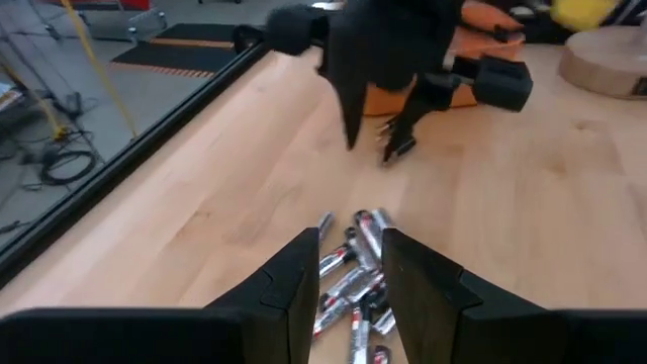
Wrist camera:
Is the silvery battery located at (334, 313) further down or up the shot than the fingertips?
down

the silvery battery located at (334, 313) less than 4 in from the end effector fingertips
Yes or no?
no

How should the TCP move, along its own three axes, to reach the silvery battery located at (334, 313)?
left by 0.2 in, down by 4.1 in, forward by 3.3 in

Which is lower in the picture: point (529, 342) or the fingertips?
point (529, 342)

